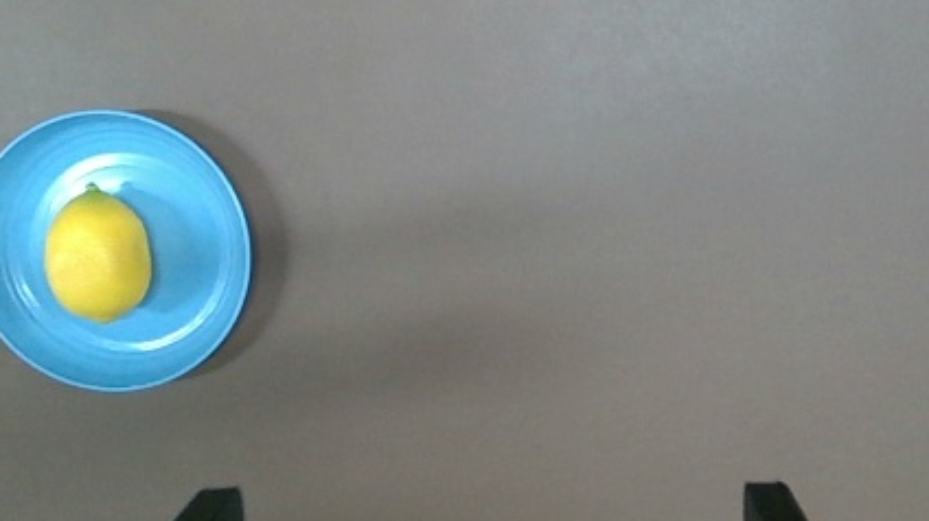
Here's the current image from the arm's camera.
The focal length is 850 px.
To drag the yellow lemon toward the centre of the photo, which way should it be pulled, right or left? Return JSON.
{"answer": "right"}
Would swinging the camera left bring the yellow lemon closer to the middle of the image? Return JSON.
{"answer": "yes"}
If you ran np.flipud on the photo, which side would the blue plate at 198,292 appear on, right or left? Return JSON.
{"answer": "left"}
